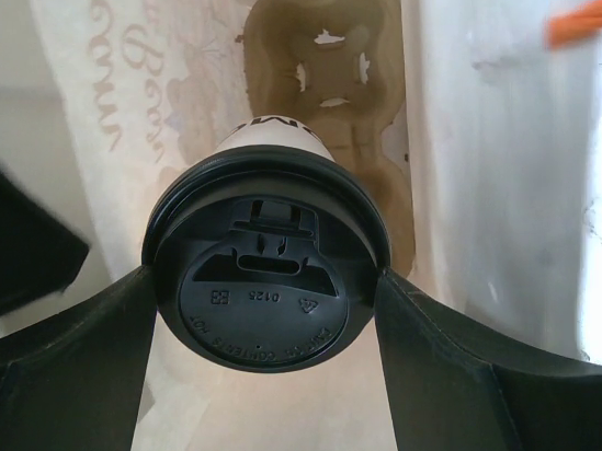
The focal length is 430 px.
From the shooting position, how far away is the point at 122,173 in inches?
6.74

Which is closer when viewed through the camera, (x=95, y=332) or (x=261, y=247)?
(x=95, y=332)

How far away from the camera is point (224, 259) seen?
132 mm

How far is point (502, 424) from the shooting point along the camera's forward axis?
0.06 meters

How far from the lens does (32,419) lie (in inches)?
2.77

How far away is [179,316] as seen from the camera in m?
0.14

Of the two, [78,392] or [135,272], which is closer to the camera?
[78,392]

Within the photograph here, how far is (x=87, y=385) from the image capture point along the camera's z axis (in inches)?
3.54

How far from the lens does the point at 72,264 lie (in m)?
0.10

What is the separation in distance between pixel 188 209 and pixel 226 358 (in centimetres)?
5.6

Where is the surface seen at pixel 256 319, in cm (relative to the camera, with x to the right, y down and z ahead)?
(-1.5, 3.1, 14.2)

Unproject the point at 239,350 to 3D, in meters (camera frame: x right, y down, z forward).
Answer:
(-0.021, 0.043, 0.148)

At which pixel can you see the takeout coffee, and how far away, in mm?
(265, 284), 136 mm

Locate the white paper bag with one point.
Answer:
(480, 119)

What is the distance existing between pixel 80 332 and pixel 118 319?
0.02 metres

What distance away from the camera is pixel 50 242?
0.321 feet

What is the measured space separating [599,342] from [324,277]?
9.15 inches

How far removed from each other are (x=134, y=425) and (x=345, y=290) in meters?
0.07

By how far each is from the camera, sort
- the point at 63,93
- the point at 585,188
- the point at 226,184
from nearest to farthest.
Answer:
the point at 226,184 → the point at 63,93 → the point at 585,188

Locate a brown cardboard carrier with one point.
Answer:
[328,53]
